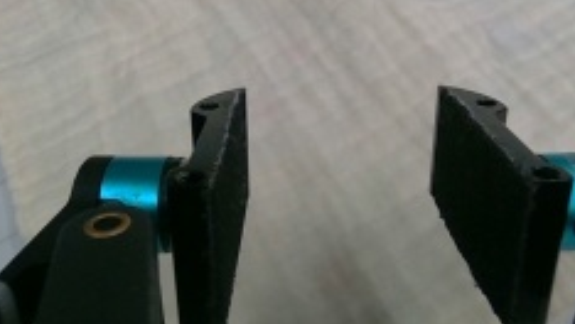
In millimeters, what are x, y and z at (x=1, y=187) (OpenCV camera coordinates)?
(-87, 8, 162)

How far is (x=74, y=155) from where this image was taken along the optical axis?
0.536ft

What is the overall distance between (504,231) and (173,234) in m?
0.046

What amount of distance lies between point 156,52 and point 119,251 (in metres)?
0.128

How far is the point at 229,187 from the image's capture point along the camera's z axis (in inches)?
3.39

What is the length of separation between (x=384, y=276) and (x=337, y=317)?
0.015 meters

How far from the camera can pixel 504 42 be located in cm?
15.9

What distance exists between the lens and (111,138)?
0.164 meters

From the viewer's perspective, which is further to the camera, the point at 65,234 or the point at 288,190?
the point at 288,190

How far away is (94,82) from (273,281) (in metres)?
0.094

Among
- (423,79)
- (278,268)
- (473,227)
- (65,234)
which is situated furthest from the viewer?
(423,79)

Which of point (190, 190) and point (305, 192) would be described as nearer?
point (190, 190)

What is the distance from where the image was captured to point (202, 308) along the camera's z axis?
0.248 ft

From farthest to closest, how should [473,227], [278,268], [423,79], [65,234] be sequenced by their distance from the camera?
[423,79]
[278,268]
[473,227]
[65,234]

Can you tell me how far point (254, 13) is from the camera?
0.596 ft

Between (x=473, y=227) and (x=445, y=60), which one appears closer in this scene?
(x=473, y=227)

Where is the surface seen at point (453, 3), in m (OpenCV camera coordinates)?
(0.054, -0.052, 0.170)

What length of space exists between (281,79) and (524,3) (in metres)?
0.081

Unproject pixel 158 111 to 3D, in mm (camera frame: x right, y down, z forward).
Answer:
(-41, -16, 167)

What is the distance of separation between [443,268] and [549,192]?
0.064 metres

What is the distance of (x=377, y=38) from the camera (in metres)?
0.167

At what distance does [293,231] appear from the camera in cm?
14.0

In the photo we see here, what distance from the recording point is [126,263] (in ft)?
0.202
